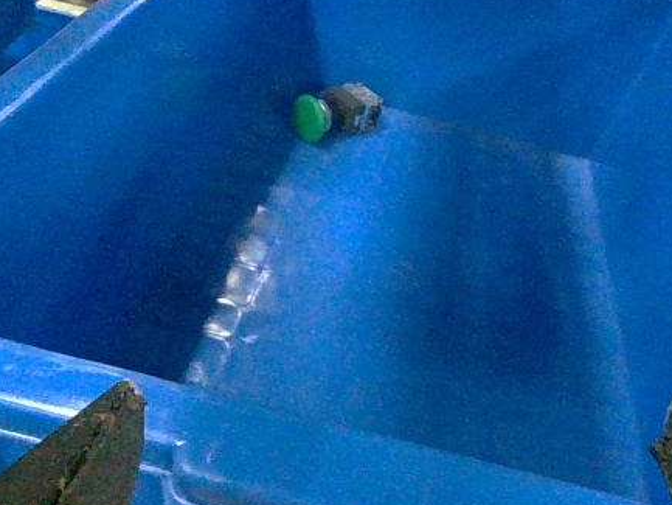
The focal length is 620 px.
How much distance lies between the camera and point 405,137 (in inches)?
22.08

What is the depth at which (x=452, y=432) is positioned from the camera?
0.355 meters

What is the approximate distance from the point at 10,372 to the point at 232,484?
0.192 ft

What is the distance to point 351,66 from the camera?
57.6cm

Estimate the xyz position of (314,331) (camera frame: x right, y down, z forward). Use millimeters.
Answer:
(-13, 50, 390)

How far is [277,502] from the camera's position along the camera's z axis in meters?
0.132

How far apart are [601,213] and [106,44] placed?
42.2 centimetres

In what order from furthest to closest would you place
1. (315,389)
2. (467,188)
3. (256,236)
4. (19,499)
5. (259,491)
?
1. (467,188)
2. (256,236)
3. (315,389)
4. (259,491)
5. (19,499)

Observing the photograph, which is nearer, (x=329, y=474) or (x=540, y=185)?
(x=329, y=474)

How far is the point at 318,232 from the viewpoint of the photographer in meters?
0.454

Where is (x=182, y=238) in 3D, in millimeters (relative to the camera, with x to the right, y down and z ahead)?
(-104, -9, 421)

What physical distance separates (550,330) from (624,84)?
0.252 metres

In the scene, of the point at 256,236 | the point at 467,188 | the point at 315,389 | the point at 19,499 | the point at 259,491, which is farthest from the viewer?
the point at 467,188

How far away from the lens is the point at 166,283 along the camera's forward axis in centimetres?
39.2

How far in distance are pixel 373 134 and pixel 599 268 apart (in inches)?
8.73

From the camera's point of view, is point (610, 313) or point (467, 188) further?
point (467, 188)

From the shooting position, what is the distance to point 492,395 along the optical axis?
379mm

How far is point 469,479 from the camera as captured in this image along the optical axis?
14.1 cm

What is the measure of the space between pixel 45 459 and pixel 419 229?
0.413m

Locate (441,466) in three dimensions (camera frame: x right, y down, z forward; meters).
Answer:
(0.024, 0.050, 0.142)

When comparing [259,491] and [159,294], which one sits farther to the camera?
[159,294]

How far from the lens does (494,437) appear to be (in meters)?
0.358

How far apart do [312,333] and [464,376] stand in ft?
0.325
